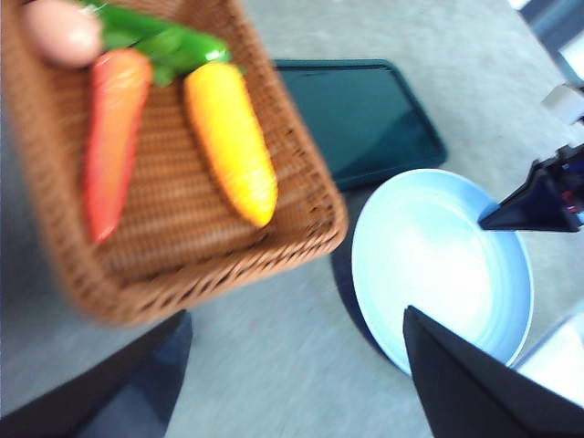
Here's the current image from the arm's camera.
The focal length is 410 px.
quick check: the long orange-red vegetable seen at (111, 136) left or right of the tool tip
left
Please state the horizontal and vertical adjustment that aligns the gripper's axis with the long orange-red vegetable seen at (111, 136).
left 12.9 cm, up 2.5 cm
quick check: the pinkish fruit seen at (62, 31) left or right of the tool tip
left
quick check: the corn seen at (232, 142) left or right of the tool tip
left
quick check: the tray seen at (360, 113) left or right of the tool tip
right
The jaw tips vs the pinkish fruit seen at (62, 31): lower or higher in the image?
lower
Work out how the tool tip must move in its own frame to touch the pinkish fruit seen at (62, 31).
left 16.9 cm, up 9.3 cm, forward 21.9 cm
